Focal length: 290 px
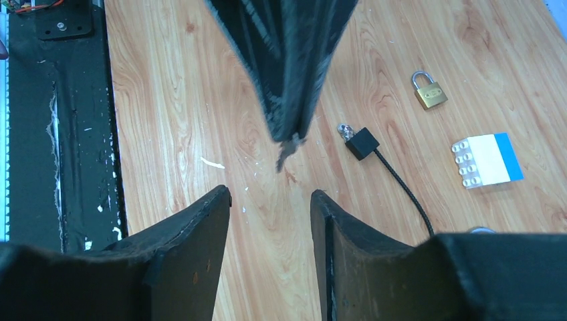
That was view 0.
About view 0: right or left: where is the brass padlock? right
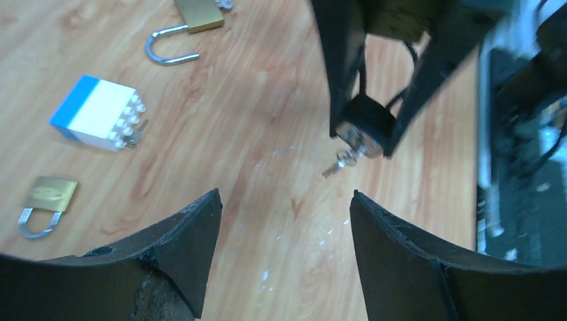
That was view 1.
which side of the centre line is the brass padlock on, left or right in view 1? left
